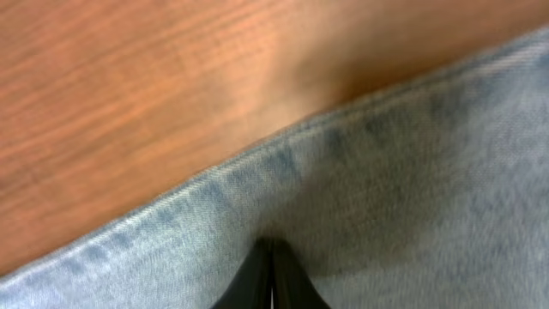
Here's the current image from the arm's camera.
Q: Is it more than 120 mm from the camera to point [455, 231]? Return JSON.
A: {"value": false}
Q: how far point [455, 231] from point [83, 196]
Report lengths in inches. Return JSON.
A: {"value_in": 5.1}
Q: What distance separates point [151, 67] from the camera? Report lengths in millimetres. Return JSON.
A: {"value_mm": 90}
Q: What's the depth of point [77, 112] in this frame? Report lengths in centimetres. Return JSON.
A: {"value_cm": 9.9}
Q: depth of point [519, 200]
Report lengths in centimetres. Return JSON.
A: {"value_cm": 7.8}
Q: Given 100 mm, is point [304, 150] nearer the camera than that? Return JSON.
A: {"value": true}
